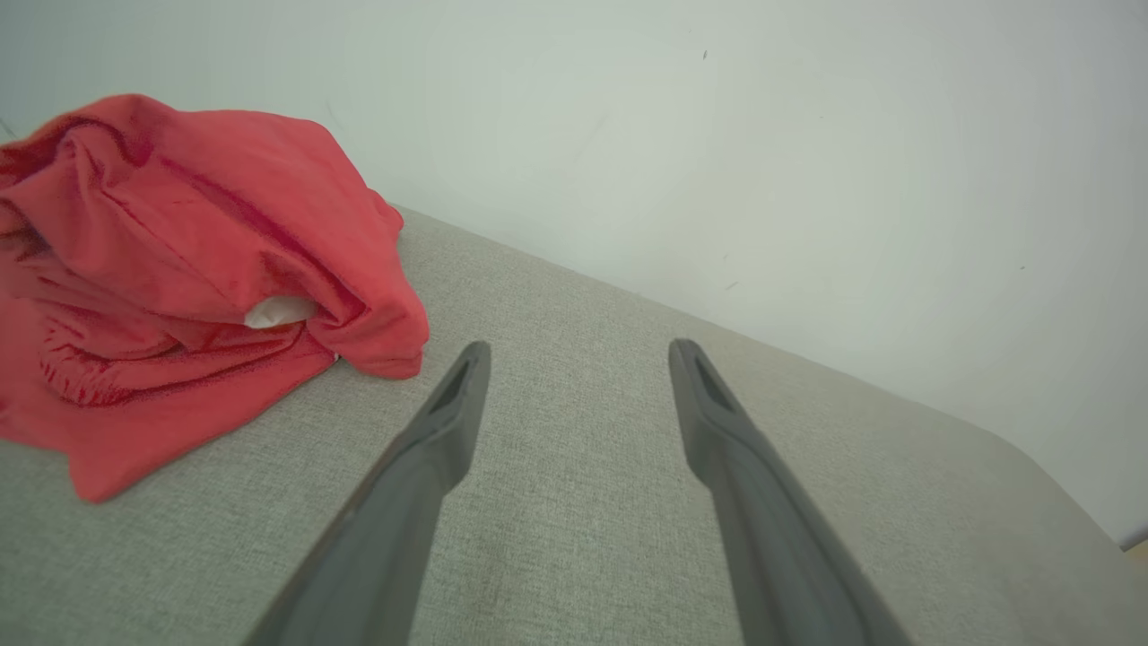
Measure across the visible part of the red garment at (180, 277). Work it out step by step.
True size ≈ 13.6 cm
Edges: (108, 98), (239, 424)
Size in pixels = sqrt((239 - 108)^2 + (424 - 98)^2) = 351 px
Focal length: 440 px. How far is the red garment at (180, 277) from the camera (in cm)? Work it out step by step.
Distance from the camera = focal length * true size / size in pixels = 440 * 13.6 / 351 = 17.0 cm
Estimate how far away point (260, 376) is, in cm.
20.6
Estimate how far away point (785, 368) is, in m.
0.451
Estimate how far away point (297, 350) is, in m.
0.224
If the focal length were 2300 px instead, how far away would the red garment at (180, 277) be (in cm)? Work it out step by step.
Distance from the camera = focal length * true size / size in pixels = 2300 * 13.6 / 351 = 89.1 cm
